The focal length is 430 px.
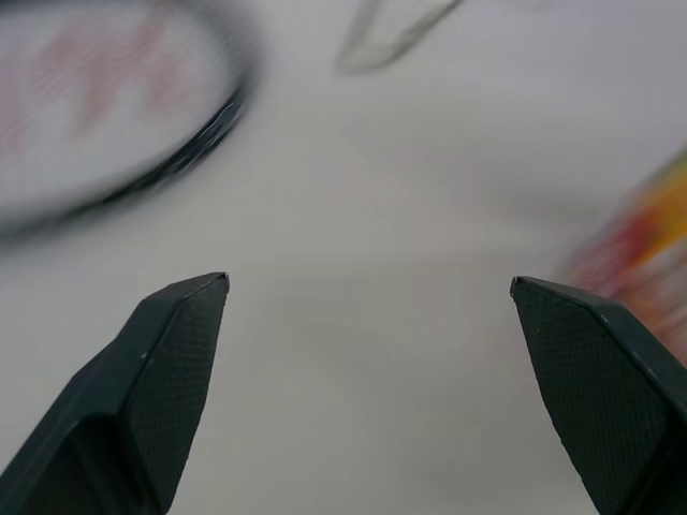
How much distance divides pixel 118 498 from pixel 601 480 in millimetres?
75

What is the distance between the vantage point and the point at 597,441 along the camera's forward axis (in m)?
0.070

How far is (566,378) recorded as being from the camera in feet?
0.262

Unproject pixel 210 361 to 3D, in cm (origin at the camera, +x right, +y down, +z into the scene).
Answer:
(-2.8, 2.2, 9.1)

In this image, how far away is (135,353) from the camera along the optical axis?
63mm

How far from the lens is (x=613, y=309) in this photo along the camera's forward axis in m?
0.073

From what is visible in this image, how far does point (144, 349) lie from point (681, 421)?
7.6 cm

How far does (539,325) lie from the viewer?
92 mm

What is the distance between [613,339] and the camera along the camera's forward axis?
67mm

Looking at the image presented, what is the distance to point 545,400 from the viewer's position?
8.9cm

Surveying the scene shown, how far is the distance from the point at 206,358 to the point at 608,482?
7.5cm

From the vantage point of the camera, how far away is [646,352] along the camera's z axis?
6.4 cm

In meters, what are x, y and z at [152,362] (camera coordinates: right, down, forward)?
(-0.028, 0.015, 0.063)

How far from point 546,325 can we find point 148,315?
77 millimetres

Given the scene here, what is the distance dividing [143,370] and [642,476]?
7.4cm

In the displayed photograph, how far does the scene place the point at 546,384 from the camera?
0.088 m

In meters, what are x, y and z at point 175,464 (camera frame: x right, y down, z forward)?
(-0.028, 0.035, 0.071)
